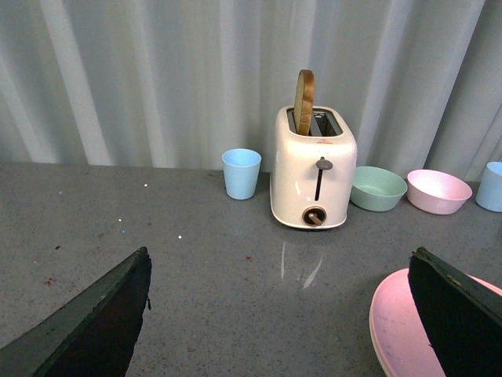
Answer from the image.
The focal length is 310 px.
### Is the toaster near (x=314, y=164) small enough across to fit a 65 millimeters opening?
No

### Which of the pink round matte plate near (x=389, y=314) and the toaster near (x=314, y=164) is at the greater distance from the camera? Reply in plain English.
The toaster sits farther back.

